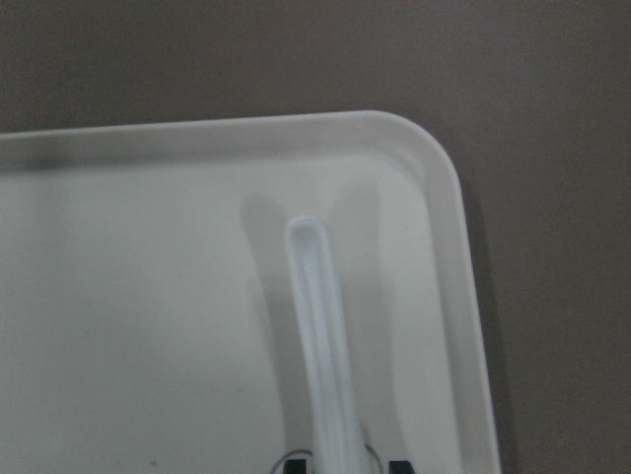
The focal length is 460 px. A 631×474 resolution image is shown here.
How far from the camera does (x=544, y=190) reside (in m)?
0.19

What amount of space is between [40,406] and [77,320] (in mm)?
32

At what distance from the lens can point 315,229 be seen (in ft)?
0.57

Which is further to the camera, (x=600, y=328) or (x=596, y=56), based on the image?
(x=596, y=56)

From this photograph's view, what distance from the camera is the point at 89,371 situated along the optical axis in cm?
16.5

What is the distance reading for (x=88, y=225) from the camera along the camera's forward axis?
174 millimetres

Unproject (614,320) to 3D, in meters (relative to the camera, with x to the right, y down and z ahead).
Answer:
(0.118, 0.032, 0.180)

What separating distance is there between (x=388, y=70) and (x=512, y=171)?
0.219 feet

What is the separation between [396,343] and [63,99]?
0.16m

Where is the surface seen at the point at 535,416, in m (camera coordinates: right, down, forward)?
(0.082, 0.066, 0.171)

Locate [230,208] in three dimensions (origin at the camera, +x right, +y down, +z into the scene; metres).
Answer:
(-0.033, -0.012, 0.179)

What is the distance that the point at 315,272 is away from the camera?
0.566 feet

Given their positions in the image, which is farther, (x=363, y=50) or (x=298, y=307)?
(x=363, y=50)

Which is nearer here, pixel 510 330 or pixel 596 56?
pixel 510 330

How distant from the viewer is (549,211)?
187mm

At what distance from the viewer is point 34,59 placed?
0.19m

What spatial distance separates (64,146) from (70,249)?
0.04m

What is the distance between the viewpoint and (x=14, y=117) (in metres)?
0.18

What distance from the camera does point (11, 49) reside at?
0.19 m

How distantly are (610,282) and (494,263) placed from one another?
48mm

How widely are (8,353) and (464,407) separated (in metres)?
0.17
